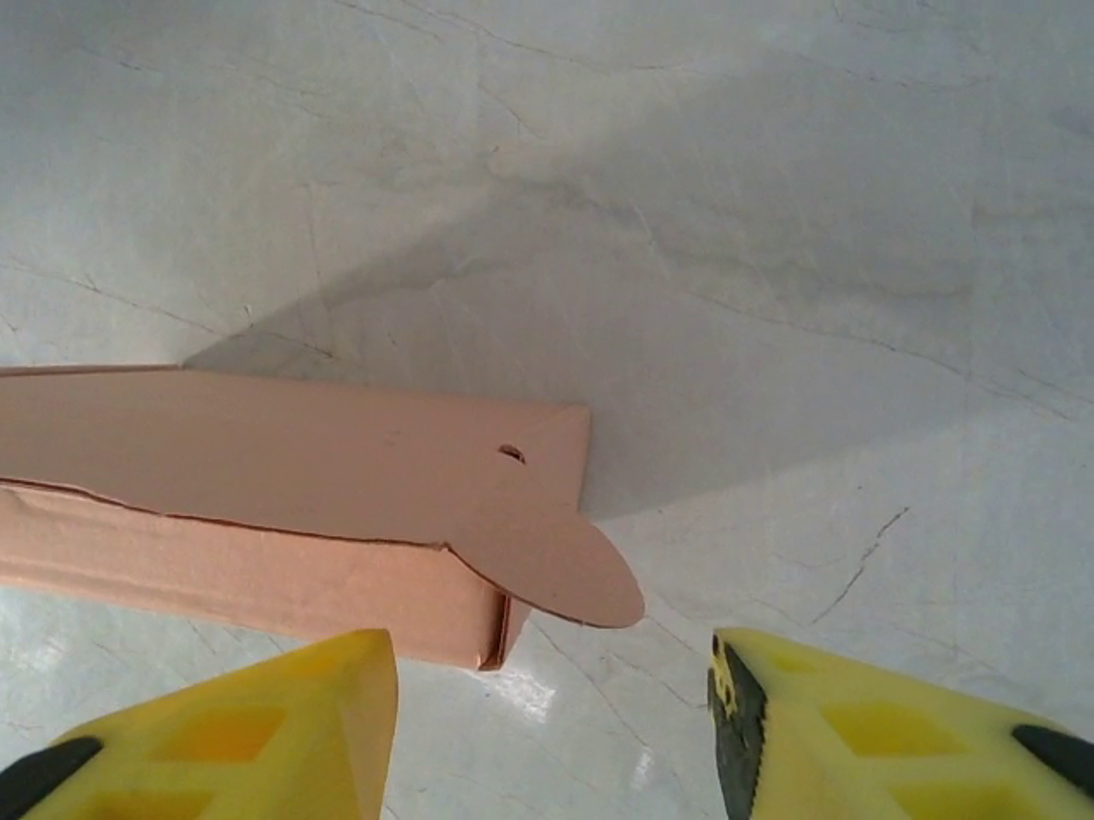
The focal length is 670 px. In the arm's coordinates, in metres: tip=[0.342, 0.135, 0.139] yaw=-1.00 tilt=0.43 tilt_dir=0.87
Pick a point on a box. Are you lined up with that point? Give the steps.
Box: pixel (123, 516)
Spot straight below the gripper: (599, 502)
Error right in the picture: about -0.085 m
Error up in the picture: about 0.014 m (as if seen from straight overhead; perspective puts the point's pixel below the landing spot)
Picture right, in the arm's axes = (cos(yaw), sin(yaw)) = (cos(-1.00), sin(-1.00)) = (0.540, -0.841)
Picture up, in the arm's axes = (-sin(yaw), cos(yaw)) = (0.841, 0.540)
Move = error right * picture right + error up * picture up = -0.085 * (0.540, -0.841) + 0.014 * (0.841, 0.540) = (-0.034, 0.079) m
Target = tip + move = (0.342, 0.135) + (-0.034, 0.079) = (0.308, 0.214) m
Length of the move = sqrt((-0.034)^2 + 0.079^2) = 0.086 m
Lined up (within 0.02 m)? 0.086 >= 0.02, so no
